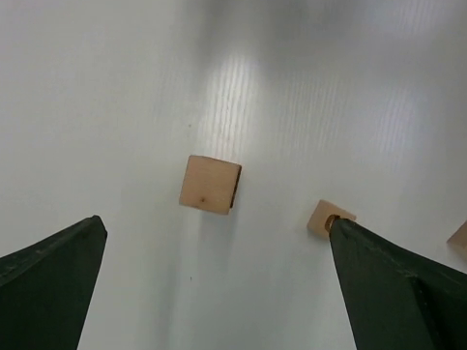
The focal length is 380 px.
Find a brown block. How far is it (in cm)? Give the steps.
Position in the image: (324, 213)
Edges: (323, 238), (338, 208)
Size in the image = √((338 − 323)² + (238 − 208)²) = 34 px
Physical size ≈ 3.0 cm
Distance from the camera = focal length × physical size ÷ size in the image = 380 × 3.0 ÷ 34 = 33.5 cm
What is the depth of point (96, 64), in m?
0.36
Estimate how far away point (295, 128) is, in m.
0.36
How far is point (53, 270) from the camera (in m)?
0.11
